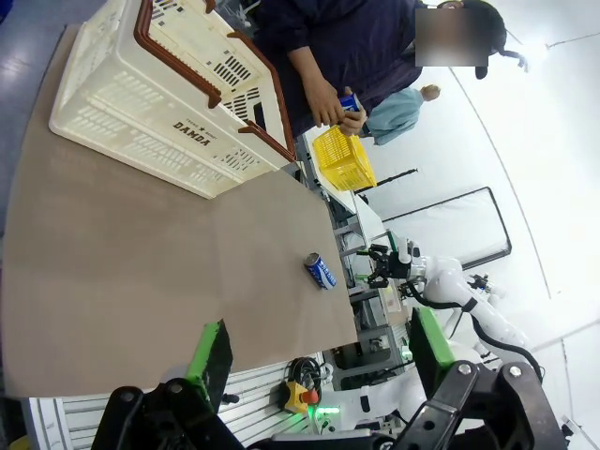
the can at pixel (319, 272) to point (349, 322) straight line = 0.318 m
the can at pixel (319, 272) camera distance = 1.047 m
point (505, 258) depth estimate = 3.833 m
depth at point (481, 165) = 4.190 m
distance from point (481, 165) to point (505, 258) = 1.318 m
